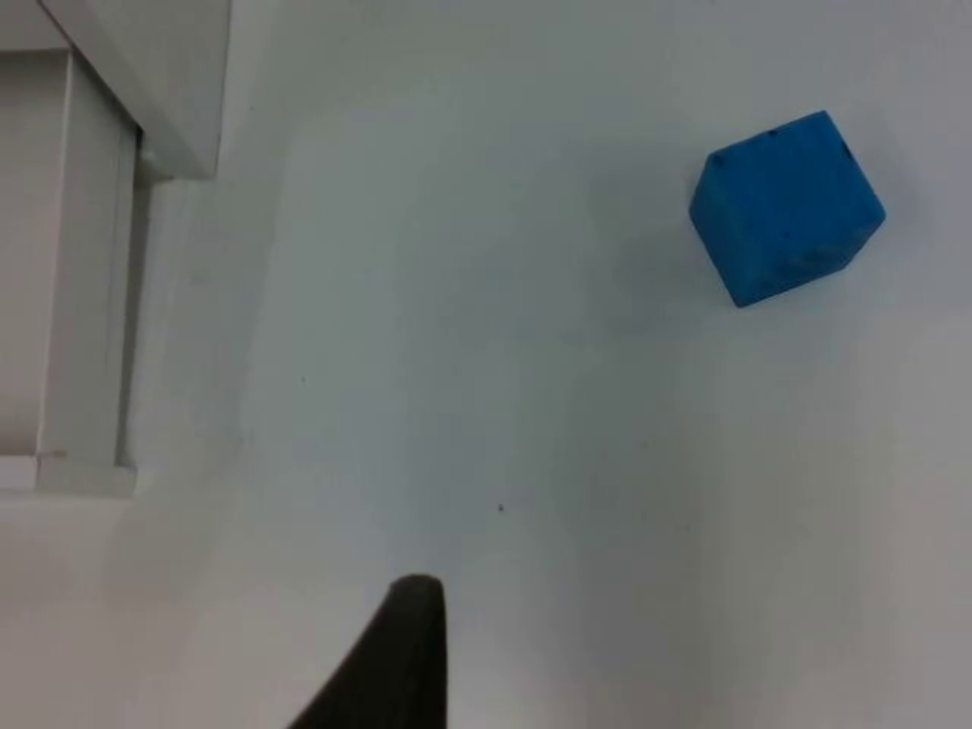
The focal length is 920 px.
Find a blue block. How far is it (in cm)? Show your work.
Position in the image: (787, 207)
Opposite edges: (702, 241), (864, 176)
Apparent span = sqrt((864 - 702)**2 + (241 - 176)**2) = 175 px
True span ~ 6.8 cm
Distance from the camera = focal length * true span / apparent span = 920 * 6.8 / 175 = 35.7 cm
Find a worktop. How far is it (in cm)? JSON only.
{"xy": [530, 380], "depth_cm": 38.7}
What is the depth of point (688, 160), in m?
0.412
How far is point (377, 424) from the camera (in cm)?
38.5
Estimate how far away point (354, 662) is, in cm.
9.5
